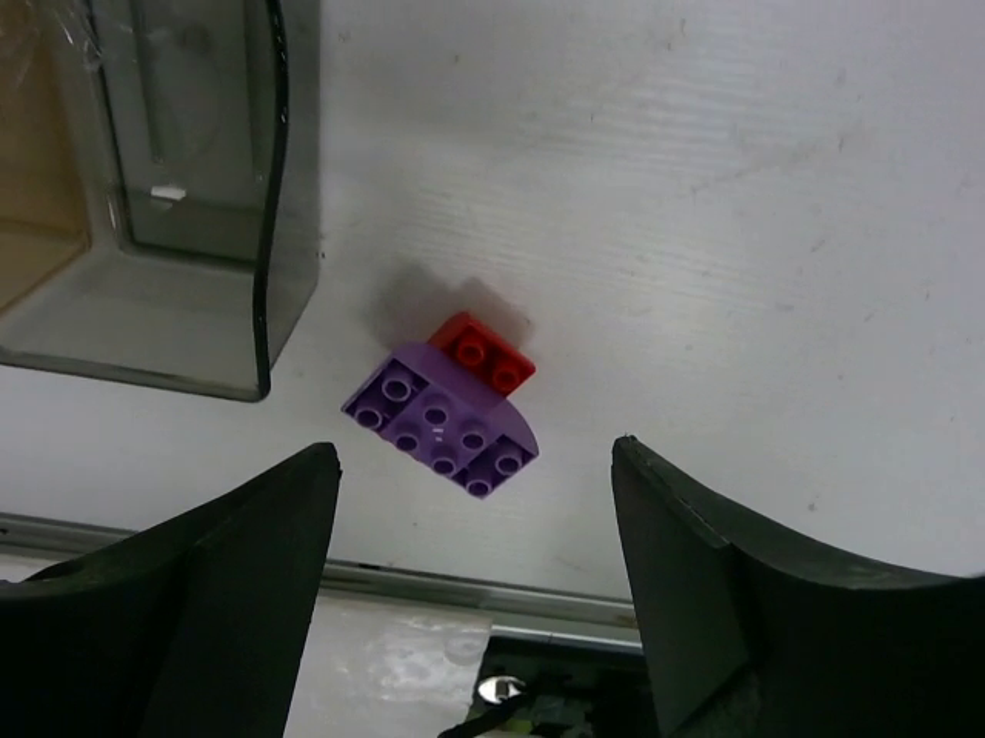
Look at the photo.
Q1. Which direction and how far sideways to align the fingertips with the red lego near (464,337) in cm?
A1. left by 0.5 centimetres

Q2. Relative to my fingertips, how far to the side is the purple lego near (422,400) in cm?
A2. left by 1.8 centimetres

Q3. The purple lego near (422,400): how far in front of the fingers, along the direction the hand points in cm?
A3. roughly 4.0 centimetres

